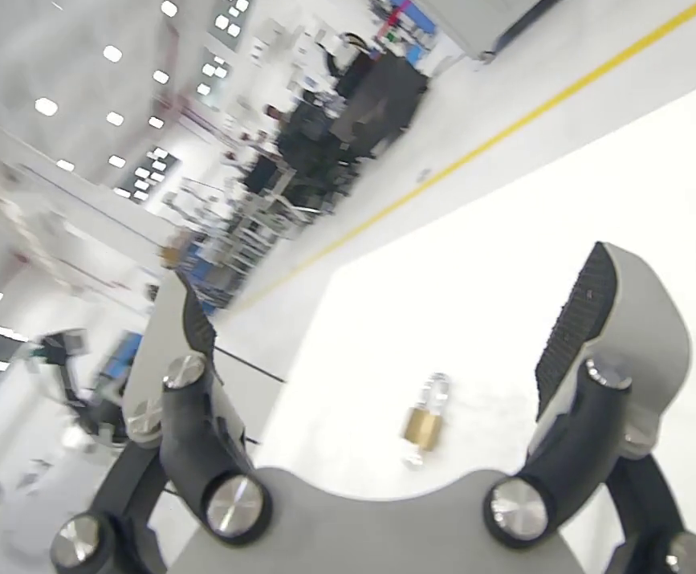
How much distance separates the camera from the surface at (x=546, y=90)? [meters] Roughly is fine. Tell me briefly. -> It's about 1.9 m away.
Say the depth of the surface at (x=490, y=348). [meters] Roughly is fine. Tell me briefly. -> 0.4 m, roughly.
Looking at this photo, what's the depth of the surface at (x=283, y=343)? [meters] Roughly is fine. Tell me briefly. -> Around 3.6 m.
Estimate the camera's range to the surface at (x=540, y=59). [meters] Roughly is fine. Tell me briefly. -> It's roughly 2.2 m from the lens.
Tell me the distance between the surface at (x=490, y=348) and the surface at (x=120, y=70). [meters] Roughly is fine. Tell me briefly. -> roughly 6.0 m
Checking: how far is the surface at (x=441, y=260) from my camera right now? [meters] Roughly is fine. Tell me briefly. -> About 0.5 m from the camera.
Say the depth of the surface at (x=120, y=70). [meters] Roughly is fine. Tell me briefly. -> 4.7 m or so.
